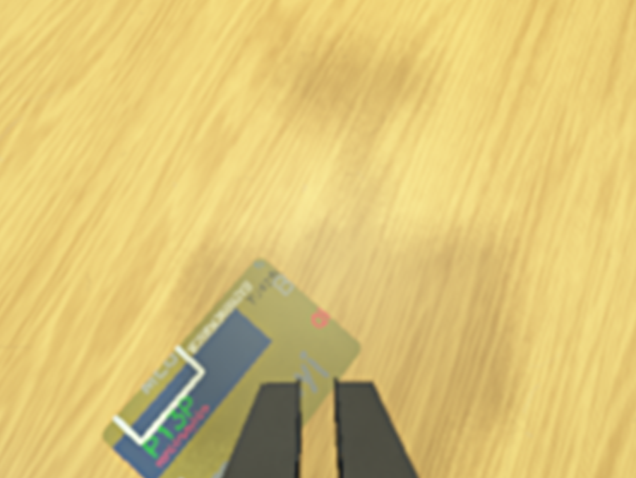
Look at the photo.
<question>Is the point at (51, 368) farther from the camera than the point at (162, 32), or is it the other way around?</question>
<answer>The point at (162, 32).</answer>
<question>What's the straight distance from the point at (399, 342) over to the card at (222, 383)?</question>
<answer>7.1 cm.</answer>
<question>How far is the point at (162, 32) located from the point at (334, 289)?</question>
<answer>13.2 cm.</answer>
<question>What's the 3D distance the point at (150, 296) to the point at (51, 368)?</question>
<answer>4.2 cm.</answer>
